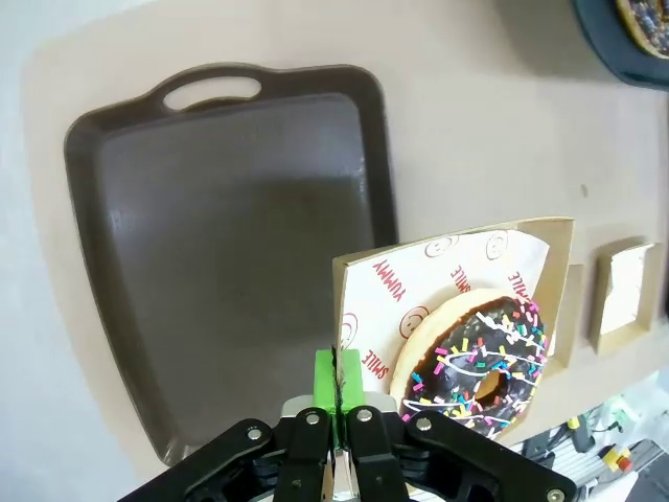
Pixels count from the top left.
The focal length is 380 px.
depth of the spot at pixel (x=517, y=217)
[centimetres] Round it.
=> 37 centimetres, roughly.
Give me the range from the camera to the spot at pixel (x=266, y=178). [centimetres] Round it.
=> The spot at pixel (x=266, y=178) sits about 32 centimetres away.
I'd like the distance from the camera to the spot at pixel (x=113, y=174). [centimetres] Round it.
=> The depth is 30 centimetres.
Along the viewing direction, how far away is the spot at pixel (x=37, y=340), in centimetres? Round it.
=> The camera is 33 centimetres from the spot at pixel (x=37, y=340).
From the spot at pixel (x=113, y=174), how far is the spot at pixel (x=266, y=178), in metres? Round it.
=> Approximately 0.14 metres.
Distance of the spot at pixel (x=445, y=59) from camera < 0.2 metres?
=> no
